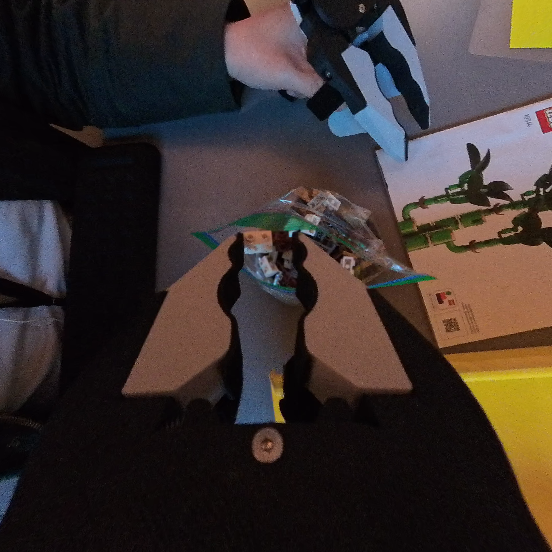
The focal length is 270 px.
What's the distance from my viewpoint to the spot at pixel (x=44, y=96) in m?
approx. 0.268 metres

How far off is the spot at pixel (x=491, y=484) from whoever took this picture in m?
approx. 0.052 metres

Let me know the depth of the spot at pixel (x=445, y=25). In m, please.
approx. 0.262 metres

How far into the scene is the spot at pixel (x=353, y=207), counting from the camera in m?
approx. 0.217 metres

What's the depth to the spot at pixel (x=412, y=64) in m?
approx. 0.214 metres

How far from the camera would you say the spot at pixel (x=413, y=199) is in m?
approx. 0.257 metres

